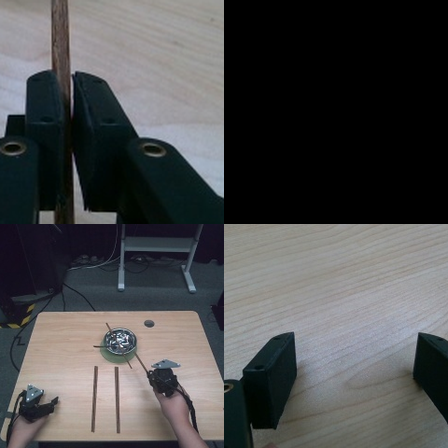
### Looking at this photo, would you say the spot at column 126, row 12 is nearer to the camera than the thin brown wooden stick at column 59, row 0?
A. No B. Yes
A. No

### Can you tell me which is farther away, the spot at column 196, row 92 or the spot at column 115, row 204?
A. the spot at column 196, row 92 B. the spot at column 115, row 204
A. the spot at column 196, row 92

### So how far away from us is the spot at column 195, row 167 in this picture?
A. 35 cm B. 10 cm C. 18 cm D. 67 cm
C. 18 cm

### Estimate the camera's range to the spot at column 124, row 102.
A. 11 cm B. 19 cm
B. 19 cm

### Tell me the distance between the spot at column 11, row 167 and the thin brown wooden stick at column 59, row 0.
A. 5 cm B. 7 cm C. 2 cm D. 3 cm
B. 7 cm

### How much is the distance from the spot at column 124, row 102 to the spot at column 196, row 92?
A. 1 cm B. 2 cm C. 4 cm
C. 4 cm

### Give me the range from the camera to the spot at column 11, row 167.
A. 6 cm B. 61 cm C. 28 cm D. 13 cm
A. 6 cm

